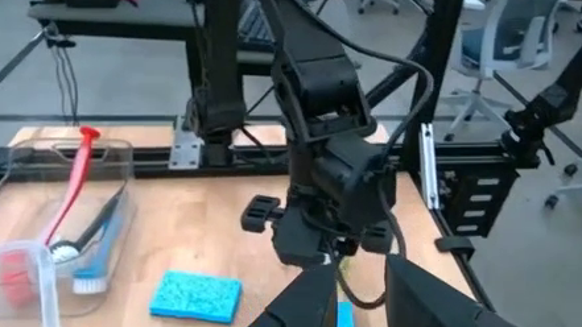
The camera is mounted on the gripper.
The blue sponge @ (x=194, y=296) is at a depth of 540 mm.
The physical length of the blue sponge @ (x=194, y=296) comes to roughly 104 mm.
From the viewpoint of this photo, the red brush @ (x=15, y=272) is 430 mm away.
